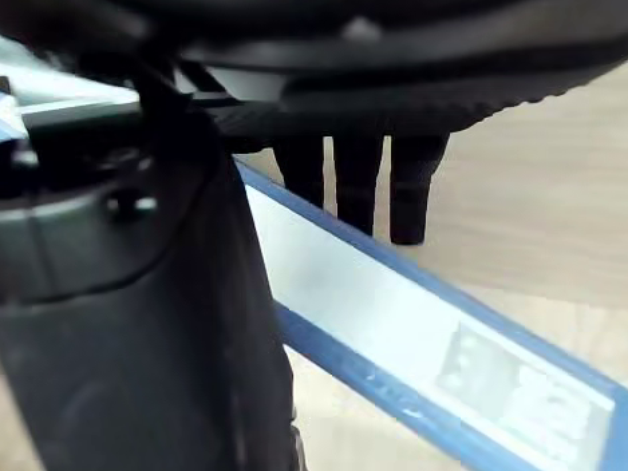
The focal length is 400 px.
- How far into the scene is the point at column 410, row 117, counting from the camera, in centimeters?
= 7.6
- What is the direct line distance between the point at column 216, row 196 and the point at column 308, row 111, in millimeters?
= 23
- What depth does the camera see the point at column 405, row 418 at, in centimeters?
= 10.5
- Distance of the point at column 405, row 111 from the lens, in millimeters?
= 72
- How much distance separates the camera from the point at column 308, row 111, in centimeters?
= 7.0
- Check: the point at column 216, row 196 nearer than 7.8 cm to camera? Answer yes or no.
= Yes.
